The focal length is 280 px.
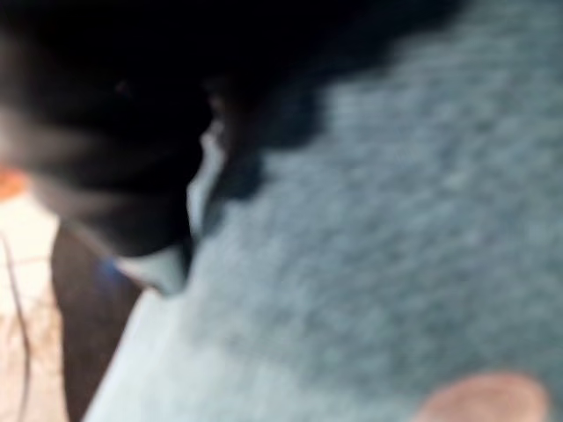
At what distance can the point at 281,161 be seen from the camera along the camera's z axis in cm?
7.7

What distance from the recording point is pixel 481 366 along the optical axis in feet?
0.20

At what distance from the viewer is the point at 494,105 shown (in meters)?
0.07

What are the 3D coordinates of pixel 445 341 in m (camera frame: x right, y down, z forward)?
(0.040, 0.027, 0.063)

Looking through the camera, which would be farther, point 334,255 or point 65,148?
point 334,255

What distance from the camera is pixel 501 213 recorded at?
2.49 inches

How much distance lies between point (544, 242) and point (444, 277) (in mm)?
21

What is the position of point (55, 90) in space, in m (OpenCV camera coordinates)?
(-0.030, -0.019, 0.040)

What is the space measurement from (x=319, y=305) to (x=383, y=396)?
0.02 meters

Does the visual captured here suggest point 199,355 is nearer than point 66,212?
No

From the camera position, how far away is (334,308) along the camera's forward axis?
0.231 ft

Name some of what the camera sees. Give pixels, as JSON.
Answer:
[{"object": "cushion", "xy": [397, 221]}]

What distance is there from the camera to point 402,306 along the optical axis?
0.219 ft

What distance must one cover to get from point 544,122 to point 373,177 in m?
0.04

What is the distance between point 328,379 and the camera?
6.7 centimetres

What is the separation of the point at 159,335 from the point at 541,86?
0.398 ft

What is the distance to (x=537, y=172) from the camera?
62mm

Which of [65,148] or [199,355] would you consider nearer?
[65,148]
